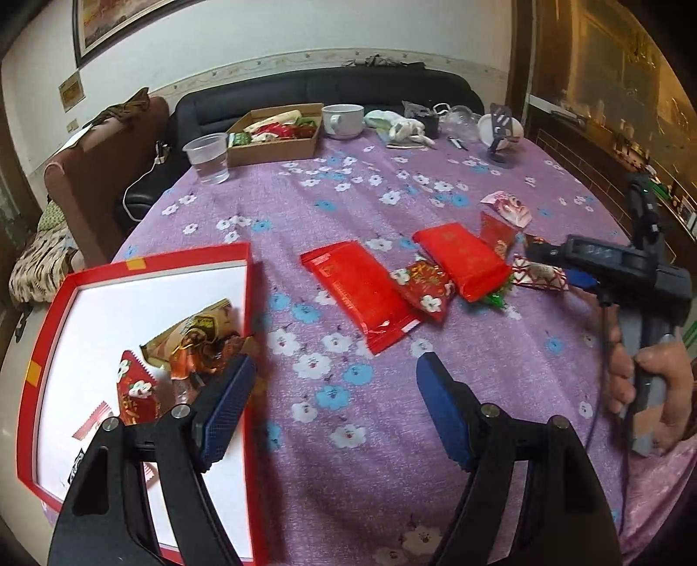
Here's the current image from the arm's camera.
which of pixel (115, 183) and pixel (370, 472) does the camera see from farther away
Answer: pixel (115, 183)
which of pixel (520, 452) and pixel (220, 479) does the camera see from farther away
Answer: pixel (220, 479)
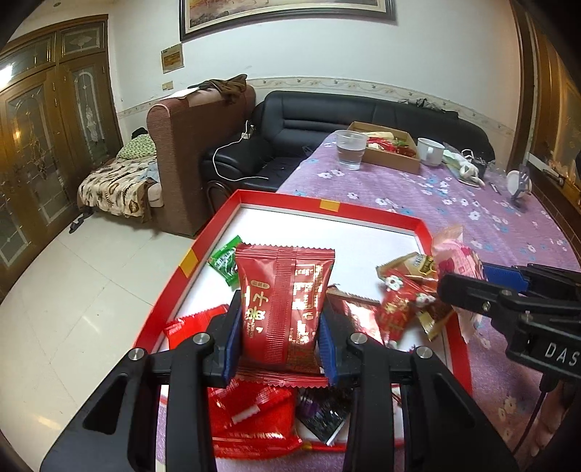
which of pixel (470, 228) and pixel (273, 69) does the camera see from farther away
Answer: pixel (273, 69)
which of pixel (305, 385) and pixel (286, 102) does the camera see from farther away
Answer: pixel (286, 102)
